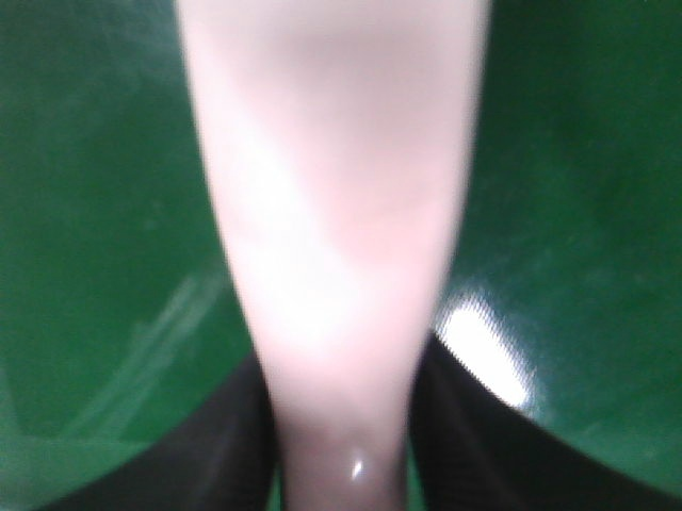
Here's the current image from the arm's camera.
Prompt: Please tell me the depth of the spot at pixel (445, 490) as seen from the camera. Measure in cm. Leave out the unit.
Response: 9.1

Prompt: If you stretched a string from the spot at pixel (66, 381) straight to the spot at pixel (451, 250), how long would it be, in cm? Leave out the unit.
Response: 14.2

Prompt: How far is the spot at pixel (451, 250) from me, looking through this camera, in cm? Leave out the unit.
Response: 14.2

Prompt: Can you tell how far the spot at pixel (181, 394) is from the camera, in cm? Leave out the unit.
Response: 18.1

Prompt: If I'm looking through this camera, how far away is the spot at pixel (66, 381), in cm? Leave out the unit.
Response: 18.6

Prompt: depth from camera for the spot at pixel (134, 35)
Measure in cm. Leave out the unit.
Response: 12.7

